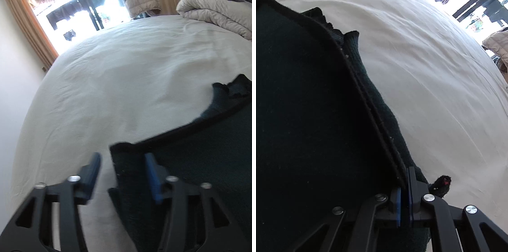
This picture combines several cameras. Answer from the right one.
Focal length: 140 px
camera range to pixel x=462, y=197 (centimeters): 15.1
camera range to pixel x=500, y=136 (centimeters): 29.4
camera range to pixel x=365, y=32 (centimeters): 18.9
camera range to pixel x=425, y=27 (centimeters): 31.3
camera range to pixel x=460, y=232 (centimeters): 5.3
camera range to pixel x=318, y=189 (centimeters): 9.6
